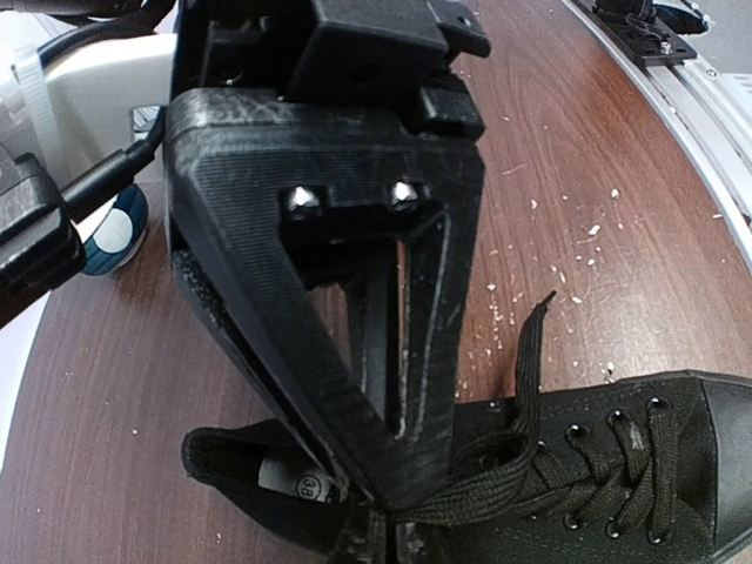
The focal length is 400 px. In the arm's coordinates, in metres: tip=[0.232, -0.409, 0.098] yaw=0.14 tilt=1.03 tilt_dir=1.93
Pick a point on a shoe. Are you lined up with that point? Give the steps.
Shoe: pixel (628, 470)
Where the gripper would land if lowered straight down: (390, 498)
Offset right in the picture ≈ 0.070 m
Offset up in the picture ≈ 0.002 m
Picture right, in the arm's axes = (cos(yaw), sin(yaw)) = (cos(0.14), sin(0.14)) = (0.990, 0.140)
Picture up, in the arm's axes = (-sin(yaw), cos(yaw)) = (-0.140, 0.990)
Move = offset right × picture right + offset up × picture up = 0.070 × (0.990, 0.140) + 0.002 × (-0.140, 0.990) = (0.069, 0.012) m
New position = tip + move = (0.232, -0.409) + (0.069, 0.012) = (0.301, -0.397) m
Length of the move = √(0.069² + 0.012²) = 0.070 m
Lined up (within 0.02 m)? 0.070 ≥ 0.02, so no
